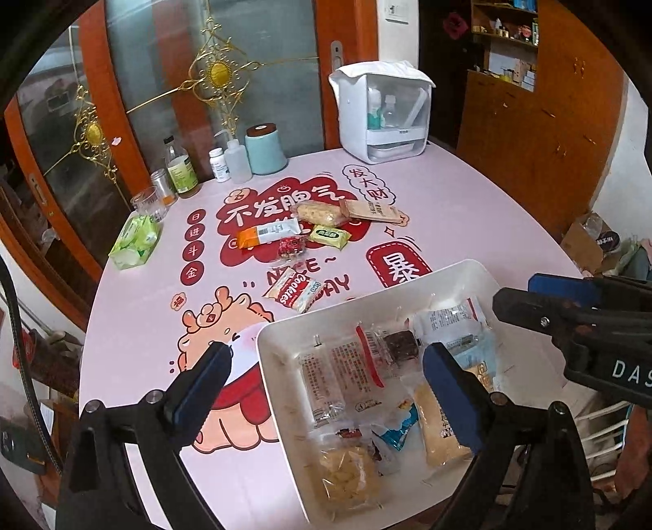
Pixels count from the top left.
From the camera, how far is point (x=322, y=68)?
Estimated at 22 inches.
Point (x=346, y=63) or point (x=340, y=316), farther from camera?
Point (x=346, y=63) lies farther out.
Which of point (x=531, y=261) and point (x=505, y=219) is at the greater distance from the camera?
Probably point (x=505, y=219).
Please report the distance between the lens and point (x=183, y=100).
Roughly 19 inches from the viewpoint.
how far between point (x=340, y=316) and point (x=322, y=68)
About 28 inches, straight-line.
Work out how far point (x=401, y=266) is from the camera's viewpoint.
16 inches from the camera.
Find the distance between point (x=505, y=219) and point (x=531, y=261).
About 5 inches, straight-line.
